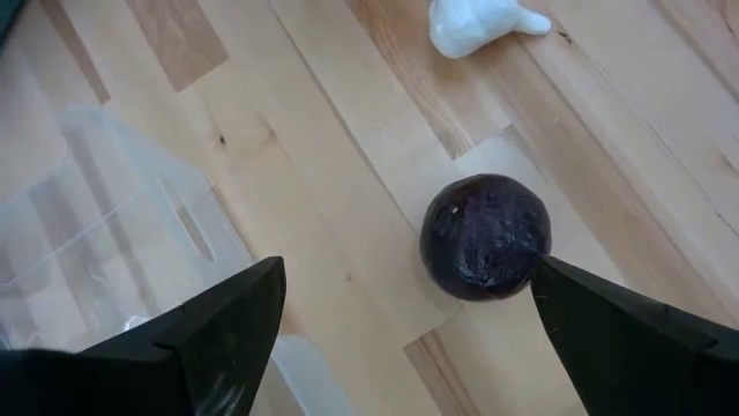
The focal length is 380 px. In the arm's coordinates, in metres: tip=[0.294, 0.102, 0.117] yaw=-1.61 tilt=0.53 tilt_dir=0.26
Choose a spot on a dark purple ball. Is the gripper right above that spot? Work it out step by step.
Dark purple ball: at (485, 236)
Where the gripper would land: (423, 271)
Gap right in the image: about 0.030 m
Gap up in the image: about 0.016 m
Image right, in the arm's axes = (cos(yaw), sin(yaw)) = (cos(-1.61), sin(-1.61)) = (-0.039, -0.999)
Image up, in the arm's axes = (-sin(yaw), cos(yaw)) = (0.999, -0.039)
Move = gap right * image right + gap up * image up = 0.030 * (-0.039, -0.999) + 0.016 * (0.999, -0.039) = (0.015, -0.031) m
New position = tip + move = (0.294, 0.102) + (0.015, -0.031) = (0.309, 0.071) m
Distance to move = sqrt(0.015^2 + (-0.031)^2) = 0.034 m
Lined up (within 0.02 m)? 0.034 >= 0.02, so no
